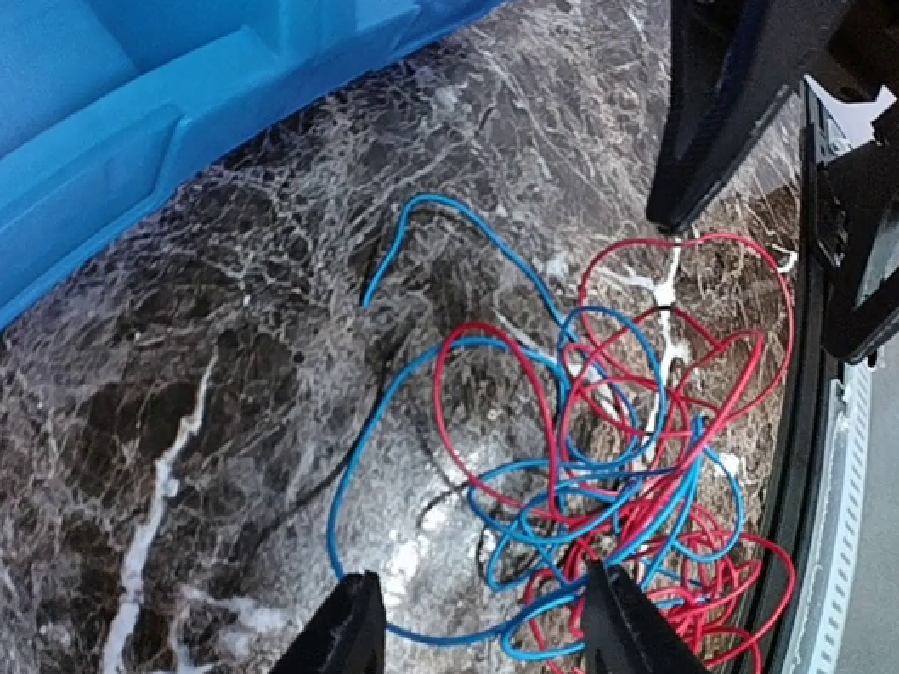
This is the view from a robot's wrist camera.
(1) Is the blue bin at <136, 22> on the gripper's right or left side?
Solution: left
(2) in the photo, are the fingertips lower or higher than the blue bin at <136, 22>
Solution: lower
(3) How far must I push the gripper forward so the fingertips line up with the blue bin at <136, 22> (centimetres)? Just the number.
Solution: 9.4
